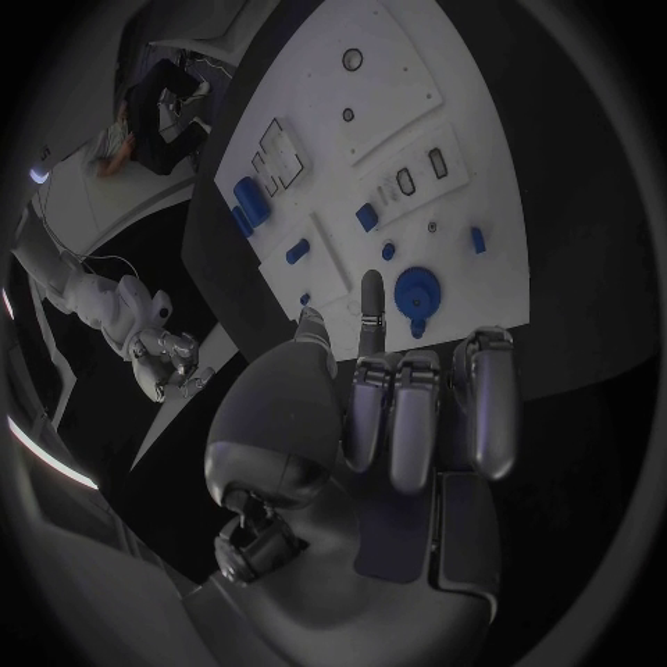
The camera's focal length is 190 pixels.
Report the depth value at the point at (243, 250).
roughly 34.6 cm
Please report the distance between the lens and the point at (239, 321).
roughly 51.3 cm
distance the point at (243, 250) and the point at (391, 191)
roughly 30.2 cm
Please tell me the depth of the point at (242, 193) as seen from the camera.
roughly 22.8 cm
So how far away from us is the point at (445, 274) in this picture?
roughly 20.5 cm
Give me the direct distance from the point at (242, 193) to the point at (228, 368).
roughly 133.0 cm
Camera-to-point at (228, 368) range?
roughly 130.0 cm
